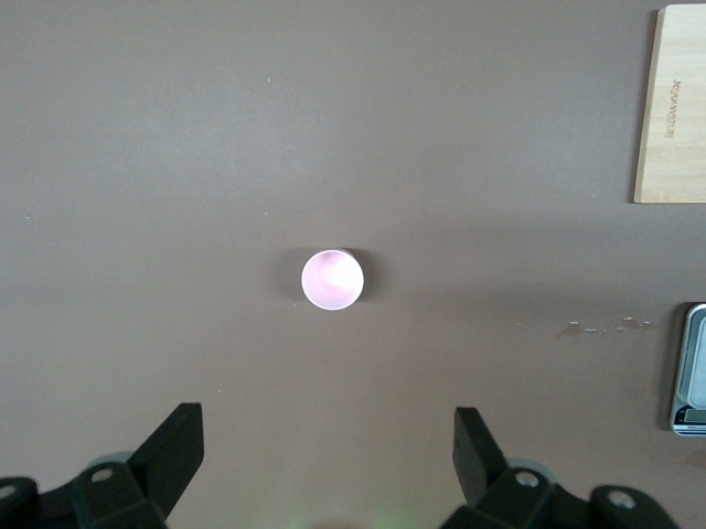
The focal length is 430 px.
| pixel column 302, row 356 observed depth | 64.5cm |
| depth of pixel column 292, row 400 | 66.0cm |
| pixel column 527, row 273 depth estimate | 60.8cm |
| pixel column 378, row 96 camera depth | 56.5cm |
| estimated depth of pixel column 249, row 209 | 60.1cm |
